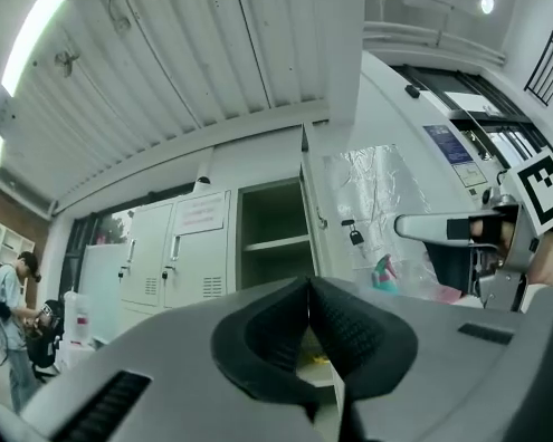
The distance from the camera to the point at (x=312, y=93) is 1.282 m.
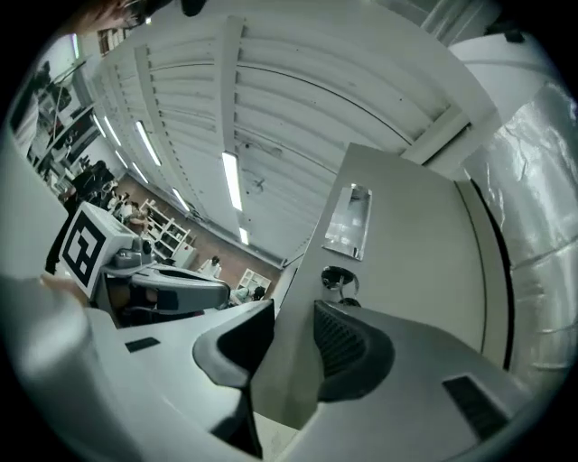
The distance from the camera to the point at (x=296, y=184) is 2.005 m.
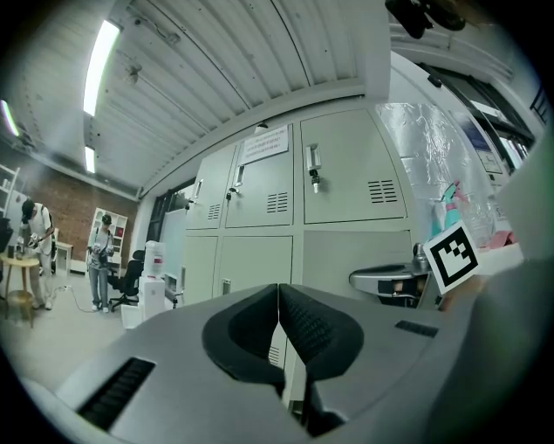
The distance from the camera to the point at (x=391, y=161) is 0.283 m.
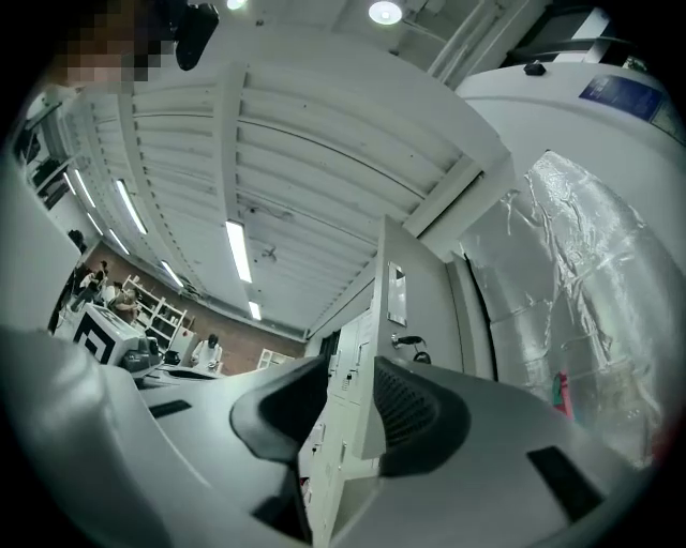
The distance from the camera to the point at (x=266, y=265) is 2.745 m.
